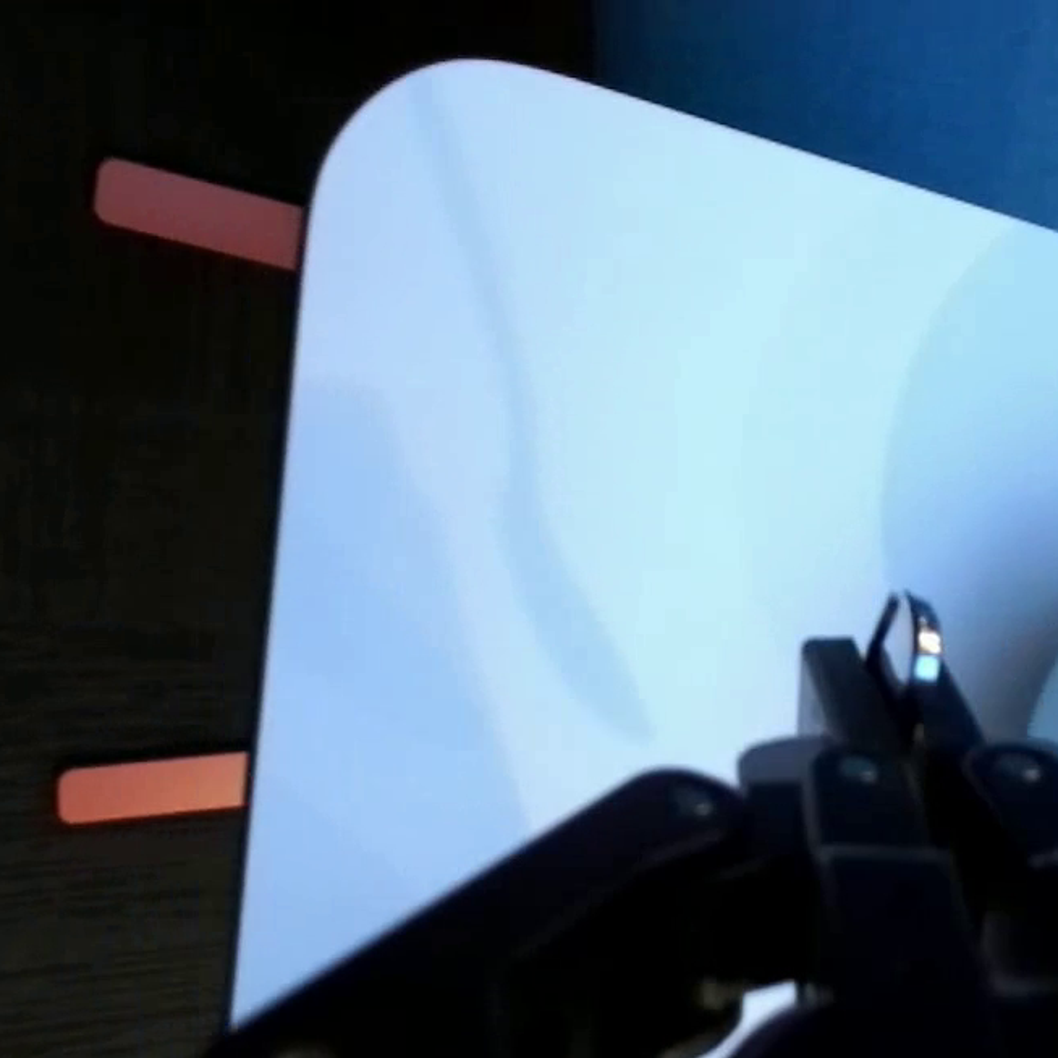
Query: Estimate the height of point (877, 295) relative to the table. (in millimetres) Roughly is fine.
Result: 0 millimetres
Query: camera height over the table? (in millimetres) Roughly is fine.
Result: 251 millimetres
